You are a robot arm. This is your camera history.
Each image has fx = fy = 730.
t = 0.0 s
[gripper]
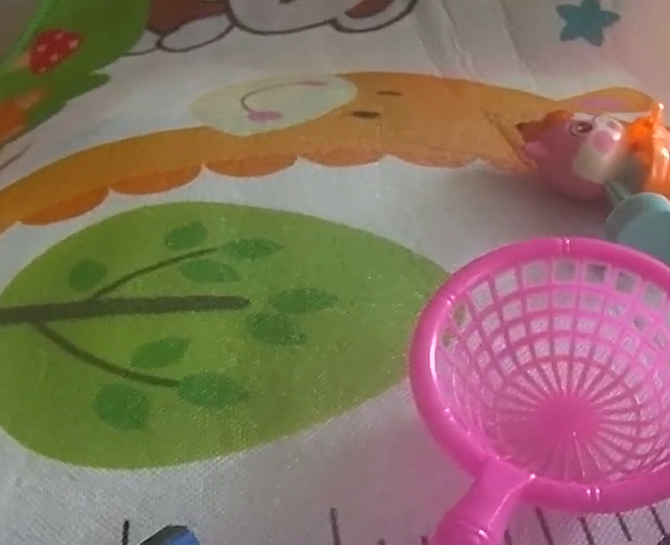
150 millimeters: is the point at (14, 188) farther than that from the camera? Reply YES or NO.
YES
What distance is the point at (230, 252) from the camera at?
265 millimeters
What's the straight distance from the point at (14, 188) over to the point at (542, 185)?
249 millimeters
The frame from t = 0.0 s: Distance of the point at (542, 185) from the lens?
313 millimeters
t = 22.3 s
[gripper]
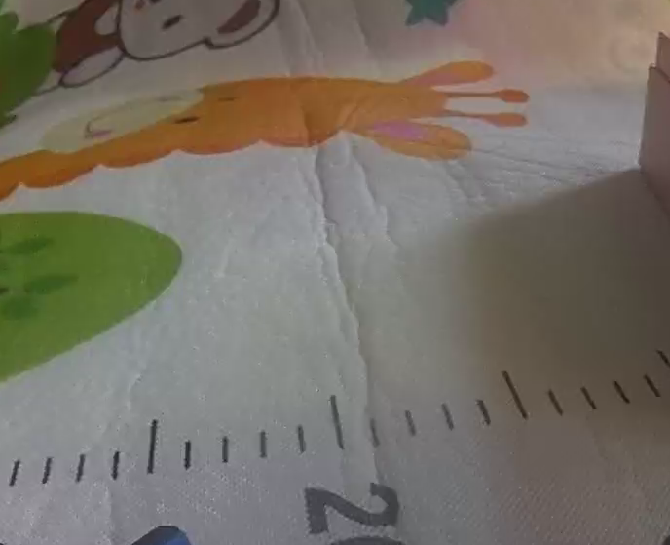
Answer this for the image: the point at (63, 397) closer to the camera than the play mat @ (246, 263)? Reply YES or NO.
YES
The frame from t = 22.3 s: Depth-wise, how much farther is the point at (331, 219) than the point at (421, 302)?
55 millimeters
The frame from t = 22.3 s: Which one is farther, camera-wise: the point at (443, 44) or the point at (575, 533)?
the point at (443, 44)
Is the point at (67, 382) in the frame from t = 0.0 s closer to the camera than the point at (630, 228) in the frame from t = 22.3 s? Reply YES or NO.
YES
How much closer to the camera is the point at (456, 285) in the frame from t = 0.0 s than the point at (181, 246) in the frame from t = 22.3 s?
93 millimeters
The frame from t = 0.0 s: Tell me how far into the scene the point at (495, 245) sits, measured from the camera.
273 millimeters
